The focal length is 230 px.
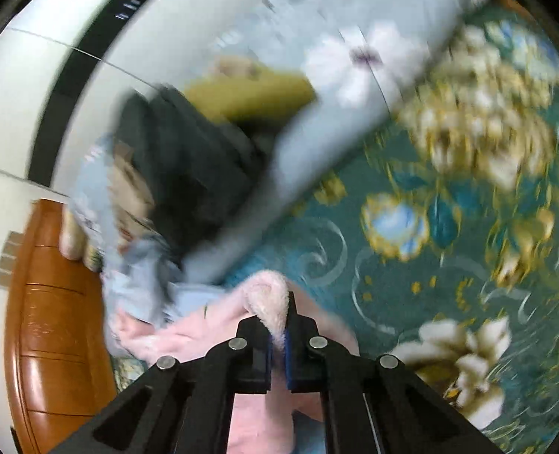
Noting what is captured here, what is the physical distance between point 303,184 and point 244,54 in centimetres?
53.4

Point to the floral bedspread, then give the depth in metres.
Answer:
[404, 252], 0.222 metres

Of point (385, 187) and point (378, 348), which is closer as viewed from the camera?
point (378, 348)

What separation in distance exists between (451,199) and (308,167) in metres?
0.182

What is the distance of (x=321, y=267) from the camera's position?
0.280 metres

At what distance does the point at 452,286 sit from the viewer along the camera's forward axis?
0.582 ft

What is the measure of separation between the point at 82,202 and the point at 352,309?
3.216ft

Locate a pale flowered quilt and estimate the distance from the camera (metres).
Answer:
(348, 80), 0.260 metres

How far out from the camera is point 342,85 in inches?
10.39

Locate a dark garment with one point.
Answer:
(184, 169)

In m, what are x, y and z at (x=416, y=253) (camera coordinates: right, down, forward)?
(0.147, 0.027, 0.212)

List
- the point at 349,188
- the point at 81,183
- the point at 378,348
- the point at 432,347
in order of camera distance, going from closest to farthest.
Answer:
the point at 432,347 < the point at 378,348 < the point at 349,188 < the point at 81,183

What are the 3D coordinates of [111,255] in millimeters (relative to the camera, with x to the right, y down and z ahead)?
(-553, 87, 602)

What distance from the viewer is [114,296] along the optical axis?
37.7 centimetres

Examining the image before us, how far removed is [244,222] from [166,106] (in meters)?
0.210

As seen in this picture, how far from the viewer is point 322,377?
63 mm

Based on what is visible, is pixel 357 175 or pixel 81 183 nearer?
pixel 357 175

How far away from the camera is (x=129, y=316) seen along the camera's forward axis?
36.7 cm

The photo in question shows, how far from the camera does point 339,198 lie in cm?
28.9

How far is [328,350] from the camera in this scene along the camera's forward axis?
7.0 cm
